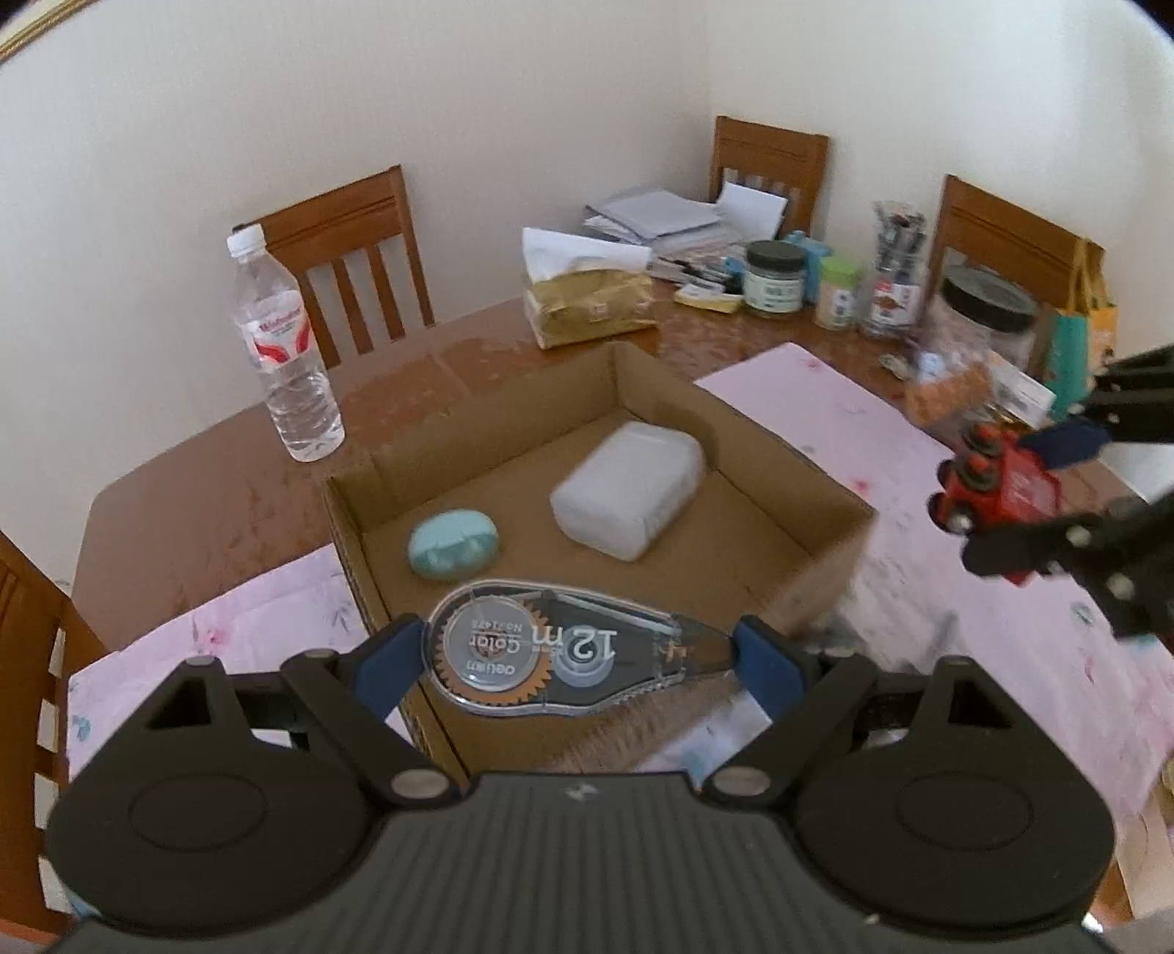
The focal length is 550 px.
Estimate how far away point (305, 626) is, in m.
0.330
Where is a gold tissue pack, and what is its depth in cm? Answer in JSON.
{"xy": [587, 304], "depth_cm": 53.6}
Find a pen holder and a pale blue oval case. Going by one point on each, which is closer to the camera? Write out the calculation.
Pen holder: at (894, 271), depth ≈ 47.3 cm
Pale blue oval case: at (453, 545), depth ≈ 32.9 cm
Comparison: 32.9 < 47.3
Closer: pale blue oval case
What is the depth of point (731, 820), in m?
0.052
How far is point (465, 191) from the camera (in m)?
1.127
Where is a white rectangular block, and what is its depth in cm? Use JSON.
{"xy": [628, 489], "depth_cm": 31.9}
